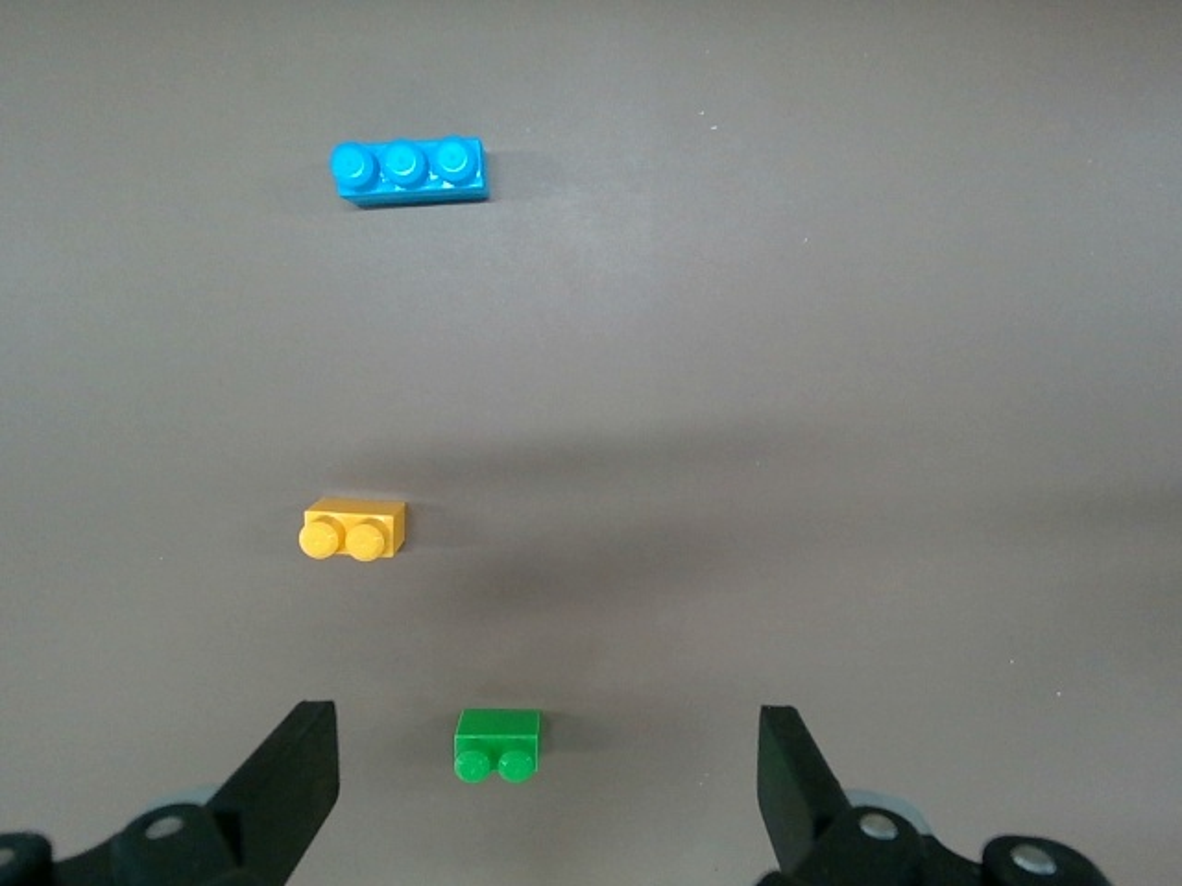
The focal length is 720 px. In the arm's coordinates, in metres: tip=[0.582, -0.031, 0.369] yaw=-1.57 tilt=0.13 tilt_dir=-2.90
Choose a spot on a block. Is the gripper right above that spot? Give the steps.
Block: at (379, 174)
Where the gripper would land: (567, 429)
Offset right in the picture: about -0.116 m
Offset up in the picture: about 0.175 m
Picture right, in the arm's axes = (cos(yaw), sin(yaw)) = (cos(-1.57), sin(-1.57)) = (0.001, -1.000)
Picture up, in the arm's axes = (-sin(yaw), cos(yaw)) = (1.000, 0.001)
Move = offset right * picture right + offset up * picture up = -0.116 * (0.001, -1.000) + 0.175 * (1.000, 0.001) = (0.175, 0.116) m
Target = tip + move = (0.582, -0.031) + (0.175, 0.116) = (0.757, 0.085) m
Distance to move = sqrt(0.175^2 + 0.116^2) = 0.210 m
Lined up (within 0.02 m)? 0.210 >= 0.02, so no
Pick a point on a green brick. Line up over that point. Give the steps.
Green brick: at (494, 739)
Where the gripper would land: (567, 429)
Offset right in the picture: about -0.060 m
Offset up in the picture: about -0.227 m
Picture right, in the arm's axes = (cos(yaw), sin(yaw)) = (cos(-1.57), sin(-1.57)) = (0.001, -1.000)
Picture up, in the arm's axes = (-sin(yaw), cos(yaw)) = (1.000, 0.001)
Move = offset right * picture right + offset up * picture up = -0.060 * (0.001, -1.000) + (-0.227) * (1.000, 0.001) = (-0.227, 0.060) m
Target = tip + move = (0.582, -0.031) + (-0.227, 0.060) = (0.355, 0.029) m
Distance to move = sqrt((-0.227)^2 + 0.060^2) = 0.235 m
Lined up to begin with (within 0.02 m)? 0.235 >= 0.02, so no
